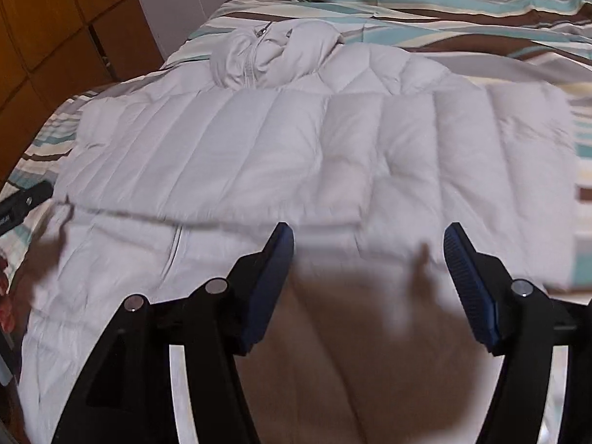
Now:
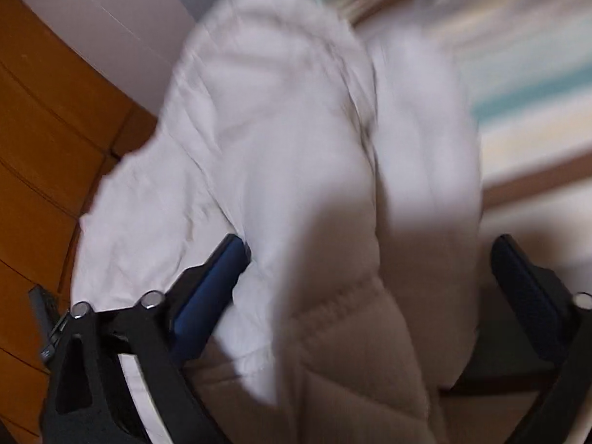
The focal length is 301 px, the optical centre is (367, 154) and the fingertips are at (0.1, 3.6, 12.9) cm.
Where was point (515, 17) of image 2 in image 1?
[578, 106]
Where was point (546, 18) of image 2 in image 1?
out of view
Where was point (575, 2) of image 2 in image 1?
out of view
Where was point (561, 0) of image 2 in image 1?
out of view
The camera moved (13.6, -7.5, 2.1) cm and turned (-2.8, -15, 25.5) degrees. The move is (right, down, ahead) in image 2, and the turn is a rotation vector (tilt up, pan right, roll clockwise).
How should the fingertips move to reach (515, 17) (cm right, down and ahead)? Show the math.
Same point in image 1: (578, 106)
Lens distortion: too large to triangulate
Depth: about 17.6 cm
Right of the camera: about 10.4 cm
Down from the camera: about -9.5 cm
From the fingertips = (right, down, depth) - fingertips = (10.4, -9.5, 17.6) - (0.1, 3.6, 12.9) = (10.3, -13.1, 4.7) cm
Between the fingers? no
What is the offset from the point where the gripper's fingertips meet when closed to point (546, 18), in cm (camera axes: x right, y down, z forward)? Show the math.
Same point in image 1: out of view, so can't triangulate
Depth: about 16.0 cm
Right of the camera: about 12.0 cm
Down from the camera: about -9.1 cm
From the fingertips = (right, down, depth) - fingertips = (12.0, -9.1, 16.0) - (0.1, 3.6, 12.9) = (11.9, -12.7, 3.1) cm
Between the fingers? no
